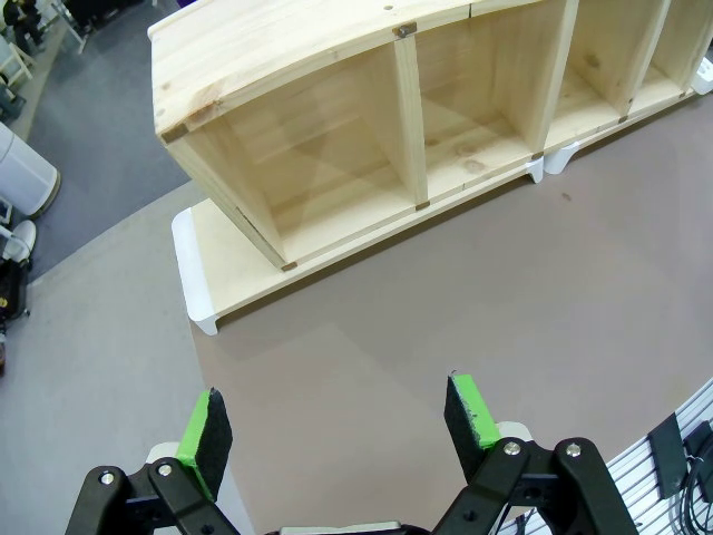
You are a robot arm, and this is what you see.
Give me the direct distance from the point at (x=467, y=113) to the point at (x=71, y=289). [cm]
166 cm

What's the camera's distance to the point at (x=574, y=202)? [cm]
54 cm

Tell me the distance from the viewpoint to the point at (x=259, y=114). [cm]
51 cm

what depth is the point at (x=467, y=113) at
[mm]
554 mm

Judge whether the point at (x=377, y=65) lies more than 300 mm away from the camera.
yes

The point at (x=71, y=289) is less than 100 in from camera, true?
yes

